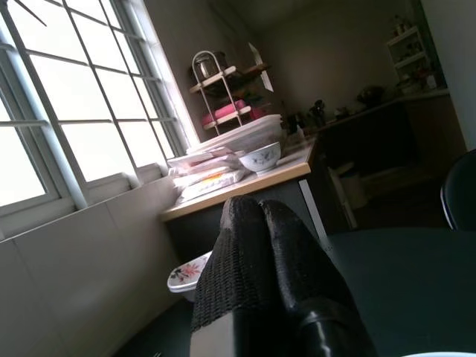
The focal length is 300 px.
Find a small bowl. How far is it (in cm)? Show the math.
Location: (260, 160)
Edges: (245, 167), (280, 152)
Size in the image = sqrt((280 - 245)^2 + (167 - 152)^2) = 38 px
Real size: about 10.0 cm
Depth = focal length * real size / size in the image = 300 * 10.0 / 38 = 78.9 cm
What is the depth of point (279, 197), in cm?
71.5
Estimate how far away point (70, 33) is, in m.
0.832
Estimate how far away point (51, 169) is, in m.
0.648
